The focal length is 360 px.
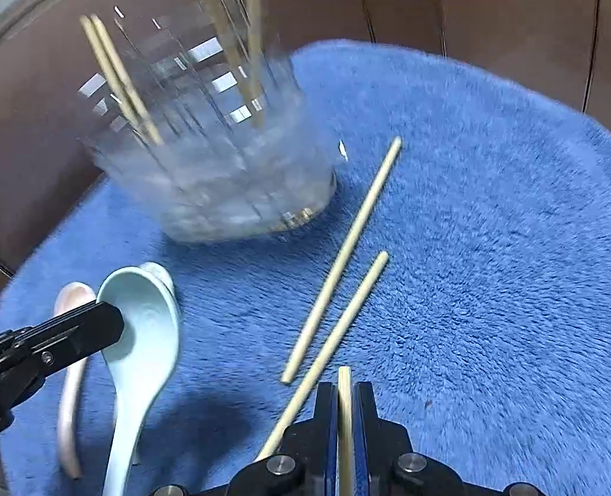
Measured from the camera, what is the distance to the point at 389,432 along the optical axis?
84 mm

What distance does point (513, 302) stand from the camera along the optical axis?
0.162 metres

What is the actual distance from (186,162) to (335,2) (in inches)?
25.59

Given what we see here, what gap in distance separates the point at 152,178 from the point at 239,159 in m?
0.065

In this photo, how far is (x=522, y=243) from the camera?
0.593ft

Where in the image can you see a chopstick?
[346,481]

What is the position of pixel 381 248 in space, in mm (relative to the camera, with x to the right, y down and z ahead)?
(44, 0, 208)

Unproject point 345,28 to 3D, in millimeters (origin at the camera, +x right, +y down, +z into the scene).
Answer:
(71, -485, 681)

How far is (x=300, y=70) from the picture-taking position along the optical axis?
0.407 metres

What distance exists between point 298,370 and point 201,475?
0.258 feet

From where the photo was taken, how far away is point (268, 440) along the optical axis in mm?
159

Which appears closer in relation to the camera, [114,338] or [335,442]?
[335,442]

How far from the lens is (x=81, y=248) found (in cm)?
32.7

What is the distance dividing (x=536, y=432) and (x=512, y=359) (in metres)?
0.038

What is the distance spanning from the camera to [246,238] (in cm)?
24.8

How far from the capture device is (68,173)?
0.457m

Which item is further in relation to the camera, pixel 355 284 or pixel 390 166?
pixel 390 166
